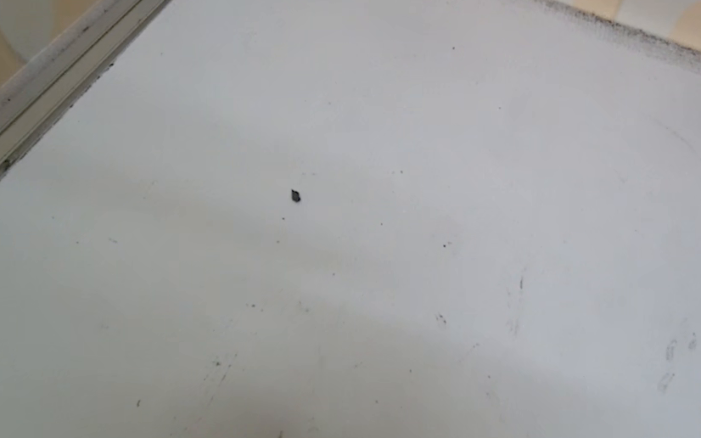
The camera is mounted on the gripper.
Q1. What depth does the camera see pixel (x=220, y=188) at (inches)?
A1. 10.8 inches

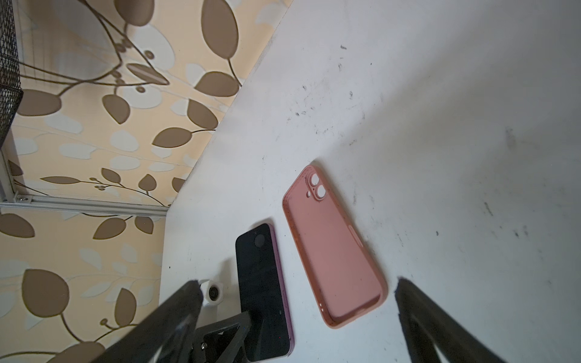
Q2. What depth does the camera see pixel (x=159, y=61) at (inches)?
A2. 17.2 inches

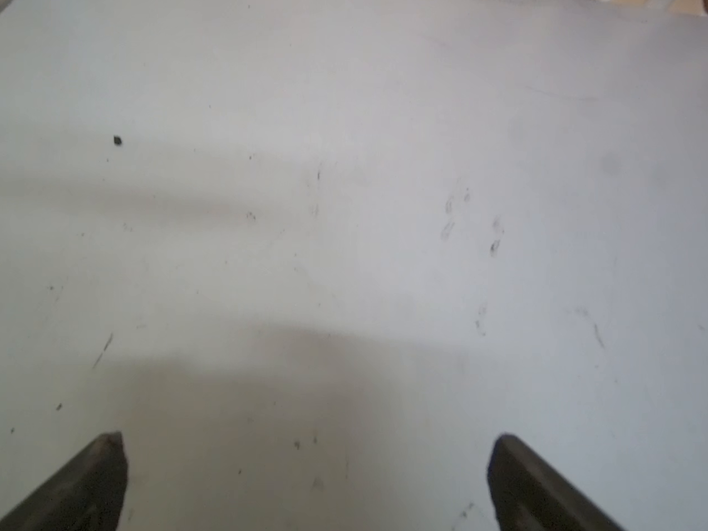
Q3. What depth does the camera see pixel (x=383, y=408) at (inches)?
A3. 6.0 inches

